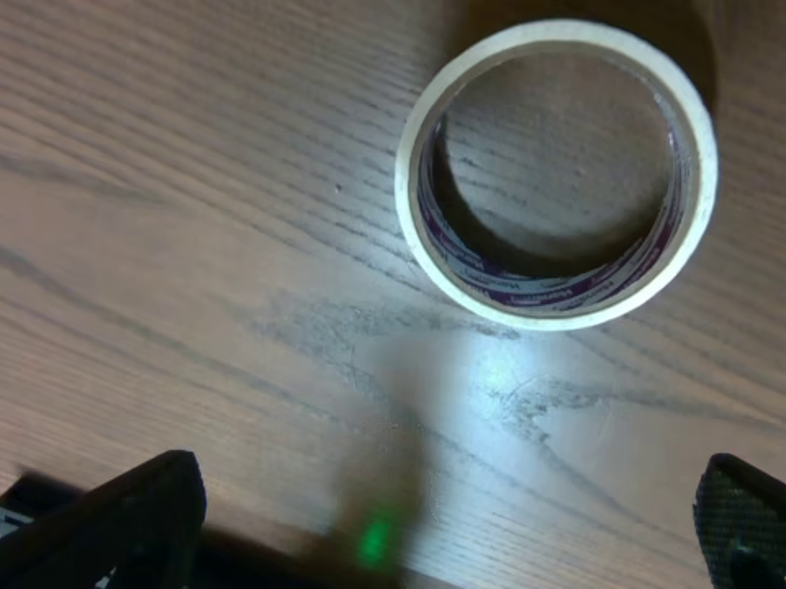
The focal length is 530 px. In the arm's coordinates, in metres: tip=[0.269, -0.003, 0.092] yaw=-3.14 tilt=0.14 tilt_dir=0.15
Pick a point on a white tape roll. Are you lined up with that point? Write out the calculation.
White tape roll: pixel (573, 301)
Spot straight below the gripper: (481, 271)
Offset right in the picture ≈ 0.030 m
Offset up in the picture ≈ -0.007 m
Picture right, in the arm's axes = (cos(yaw), sin(yaw)) = (cos(-3.14), sin(-3.14)) = (-1.000, -0.002)
Picture up, in the arm's axes = (-sin(yaw), cos(yaw)) = (0.002, -1.000)
Move = offset right × picture right + offset up × picture up = 0.030 × (-1.000, -0.002) + (-0.007) × (0.002, -1.000) = (-0.030, 0.007) m
Target = tip + move = (0.269, -0.003) + (-0.030, 0.007) = (0.239, 0.004) m
Distance to move = √((-0.030)² + 0.007²) = 0.031 m
Lined up (within 0.02 m)? 0.031 ≥ 0.02, so no
